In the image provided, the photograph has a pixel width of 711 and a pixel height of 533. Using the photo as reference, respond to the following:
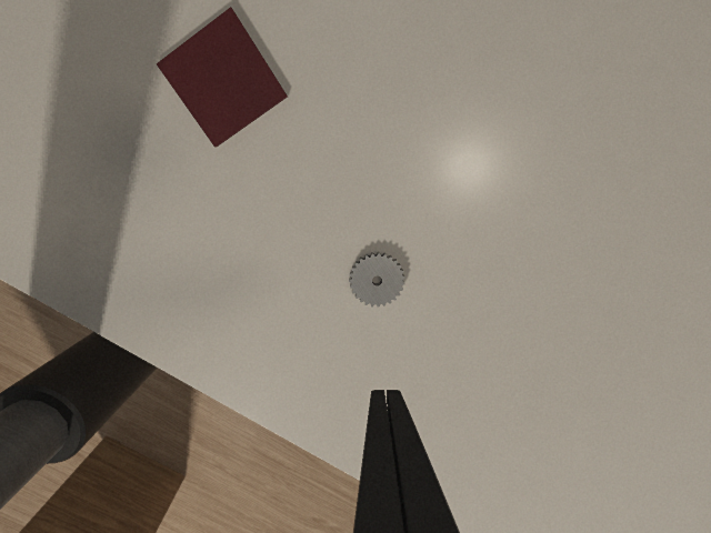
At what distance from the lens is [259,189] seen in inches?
12.47

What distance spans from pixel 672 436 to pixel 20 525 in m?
2.259

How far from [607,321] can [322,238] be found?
283 millimetres

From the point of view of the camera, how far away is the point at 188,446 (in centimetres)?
144.6

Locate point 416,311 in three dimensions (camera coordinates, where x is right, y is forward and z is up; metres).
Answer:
(0.057, 0.349, -0.042)

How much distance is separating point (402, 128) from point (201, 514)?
5.950 ft

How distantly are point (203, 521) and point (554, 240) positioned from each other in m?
1.822

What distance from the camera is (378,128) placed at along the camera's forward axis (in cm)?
30.5

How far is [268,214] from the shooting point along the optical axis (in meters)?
0.323

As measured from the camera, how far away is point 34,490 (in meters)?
1.489

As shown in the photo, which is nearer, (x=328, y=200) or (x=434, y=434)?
(x=328, y=200)

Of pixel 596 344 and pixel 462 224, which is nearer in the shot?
pixel 462 224

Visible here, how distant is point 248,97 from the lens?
11.53 inches

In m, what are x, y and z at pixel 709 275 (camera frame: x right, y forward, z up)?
(0.330, 0.344, -0.009)

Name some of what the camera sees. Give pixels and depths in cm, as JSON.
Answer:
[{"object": "tile", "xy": [222, 78], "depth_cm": 28.9}, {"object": "gear", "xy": [372, 270], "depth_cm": 33.0}]

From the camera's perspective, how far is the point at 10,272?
333 mm

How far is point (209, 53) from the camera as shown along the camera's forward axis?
28.4cm

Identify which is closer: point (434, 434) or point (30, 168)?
point (30, 168)
